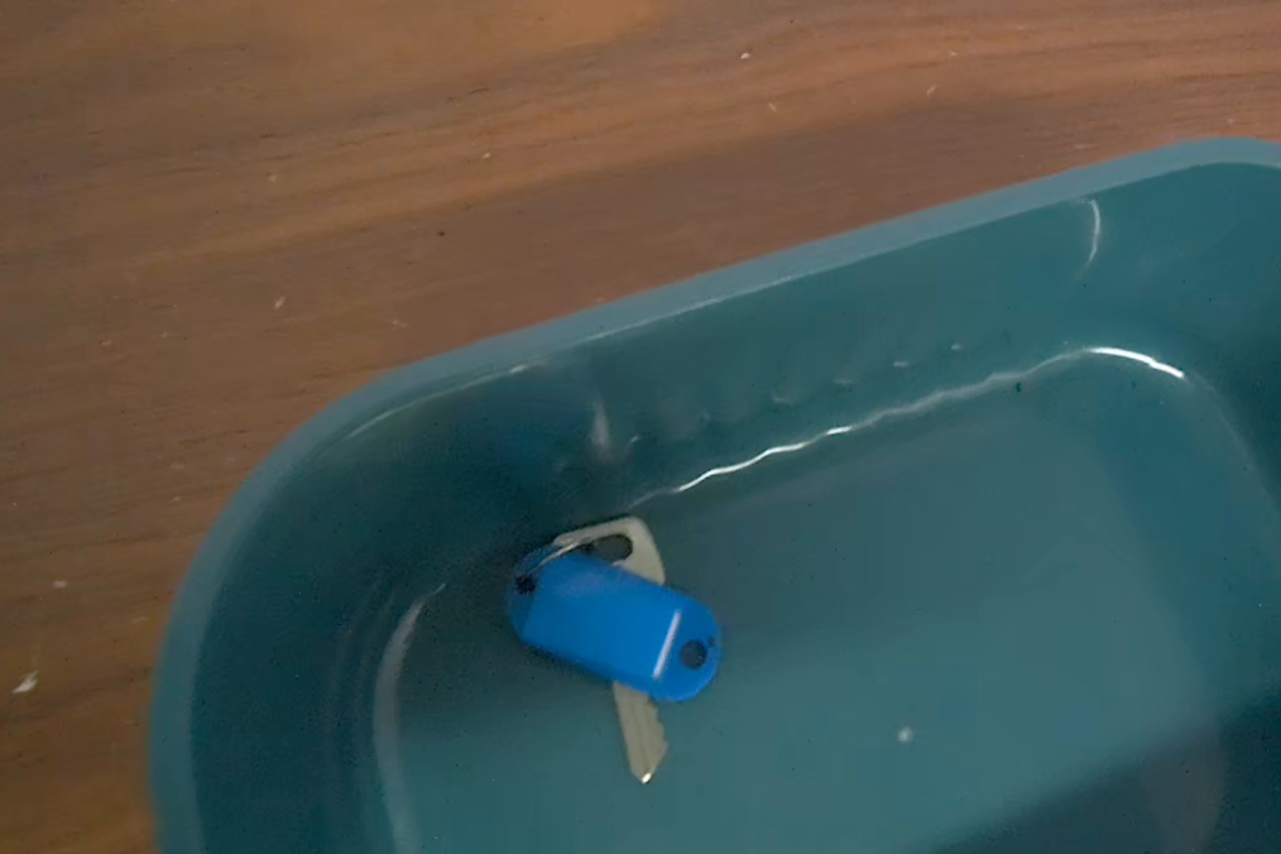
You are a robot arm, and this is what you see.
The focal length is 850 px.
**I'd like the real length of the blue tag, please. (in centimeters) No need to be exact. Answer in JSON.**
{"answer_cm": 5}

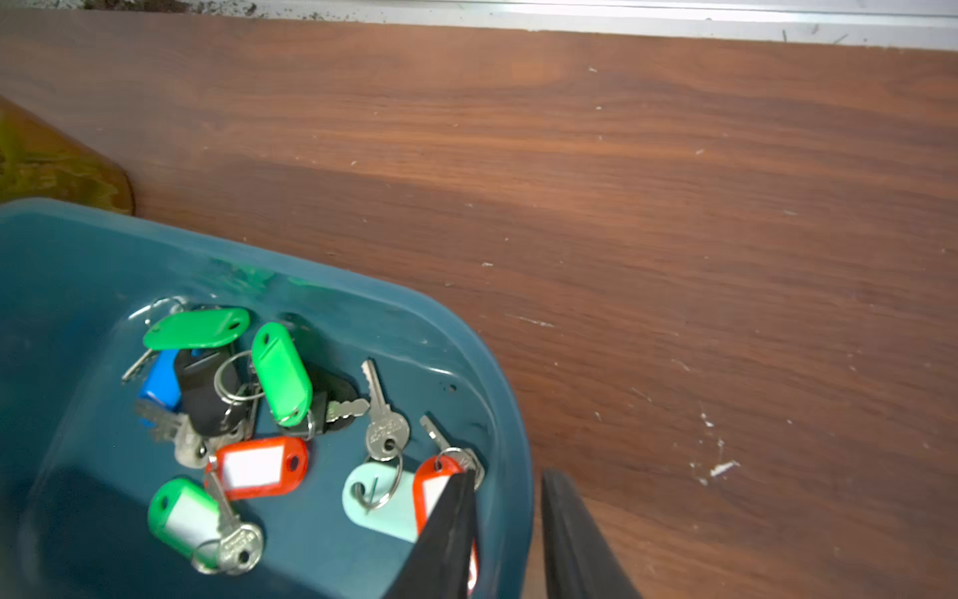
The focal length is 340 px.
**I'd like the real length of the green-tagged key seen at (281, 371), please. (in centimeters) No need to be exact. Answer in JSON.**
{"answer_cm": 4}

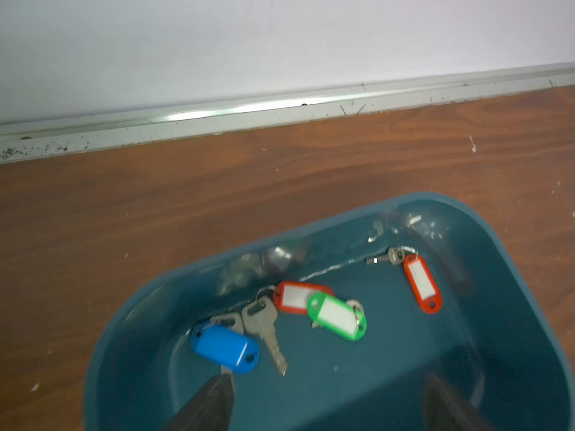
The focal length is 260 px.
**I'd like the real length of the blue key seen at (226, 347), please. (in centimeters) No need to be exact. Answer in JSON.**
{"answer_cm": 5}

